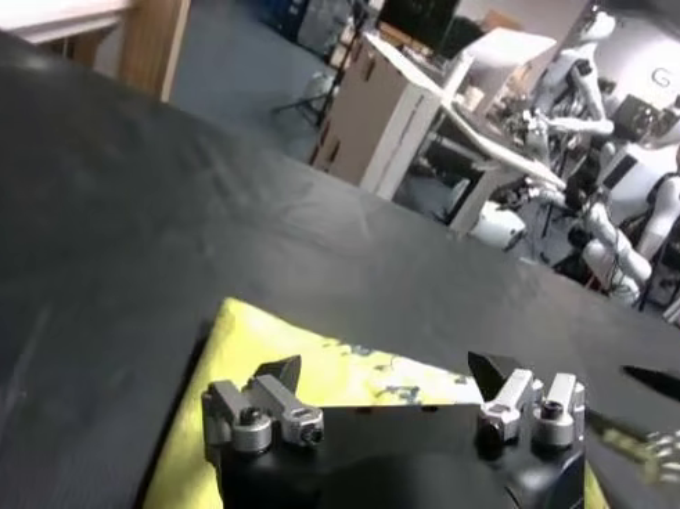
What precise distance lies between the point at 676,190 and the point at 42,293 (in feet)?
7.20

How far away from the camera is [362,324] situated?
0.42 meters

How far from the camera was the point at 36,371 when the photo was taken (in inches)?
9.84

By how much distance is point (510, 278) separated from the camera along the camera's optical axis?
0.68 m

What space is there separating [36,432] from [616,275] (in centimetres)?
208.7

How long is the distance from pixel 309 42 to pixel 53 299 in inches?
205.53

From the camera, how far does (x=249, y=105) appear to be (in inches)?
119.43

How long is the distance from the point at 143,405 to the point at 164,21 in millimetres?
971

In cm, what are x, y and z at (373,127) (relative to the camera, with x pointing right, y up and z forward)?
(9.8, 36.5, 130.8)

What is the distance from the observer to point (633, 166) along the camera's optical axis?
188.8 centimetres

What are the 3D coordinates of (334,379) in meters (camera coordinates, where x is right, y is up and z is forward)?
(-0.003, -0.083, 0.302)

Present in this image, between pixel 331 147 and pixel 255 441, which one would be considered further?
pixel 331 147

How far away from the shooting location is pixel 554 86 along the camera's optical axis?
2.69 m

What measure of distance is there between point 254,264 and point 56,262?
14.8cm

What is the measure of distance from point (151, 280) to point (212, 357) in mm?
93

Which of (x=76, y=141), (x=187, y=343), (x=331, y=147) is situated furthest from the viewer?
(x=331, y=147)

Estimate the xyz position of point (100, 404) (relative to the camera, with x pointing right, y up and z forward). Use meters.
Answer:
(-0.129, -0.081, 0.252)

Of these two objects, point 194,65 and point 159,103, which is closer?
point 159,103

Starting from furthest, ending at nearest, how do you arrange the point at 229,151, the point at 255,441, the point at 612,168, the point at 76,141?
the point at 612,168
the point at 229,151
the point at 76,141
the point at 255,441

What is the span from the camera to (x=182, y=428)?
24.6cm

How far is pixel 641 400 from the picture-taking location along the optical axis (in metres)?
0.58

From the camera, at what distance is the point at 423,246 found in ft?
1.99
